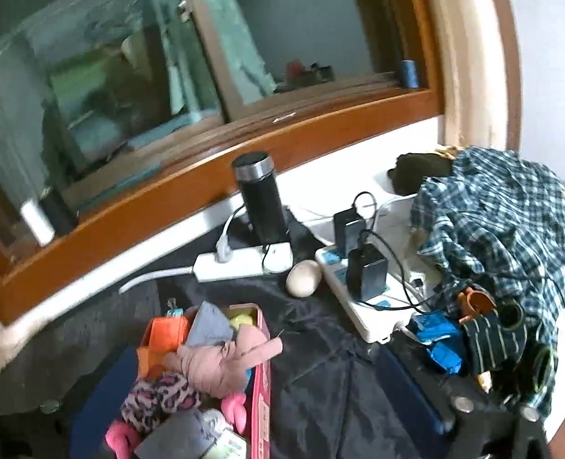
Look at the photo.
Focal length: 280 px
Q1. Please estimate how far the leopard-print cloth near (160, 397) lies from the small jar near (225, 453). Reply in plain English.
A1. roughly 0.089 meters

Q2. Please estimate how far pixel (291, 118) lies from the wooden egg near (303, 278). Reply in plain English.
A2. roughly 0.474 meters

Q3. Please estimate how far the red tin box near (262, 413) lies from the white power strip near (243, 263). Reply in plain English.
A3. roughly 0.279 meters

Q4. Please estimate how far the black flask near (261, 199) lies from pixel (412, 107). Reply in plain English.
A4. roughly 0.710 meters

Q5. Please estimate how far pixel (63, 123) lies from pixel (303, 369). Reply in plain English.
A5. roughly 0.849 meters

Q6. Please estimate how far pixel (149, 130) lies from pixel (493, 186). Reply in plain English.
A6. roughly 0.933 meters

